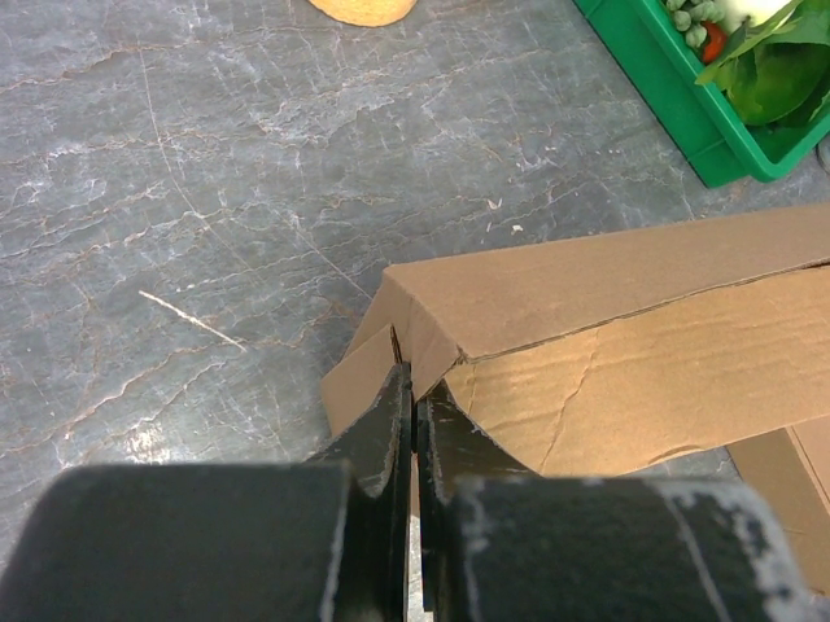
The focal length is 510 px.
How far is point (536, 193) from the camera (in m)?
0.390
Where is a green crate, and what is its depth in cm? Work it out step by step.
Position in the image: (724, 149)
Opposite edges: (598, 34), (793, 168)
Size in the image = √((793 − 598)² + (168 − 34)²) = 237 px
True size ≈ 19.1 cm
Depth = focal length × true size ÷ size in the image = 510 × 19.1 ÷ 237 = 41.1 cm
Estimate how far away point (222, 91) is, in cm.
33.1
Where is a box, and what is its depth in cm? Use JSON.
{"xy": [617, 353], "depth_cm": 20.6}
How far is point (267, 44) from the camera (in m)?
0.345
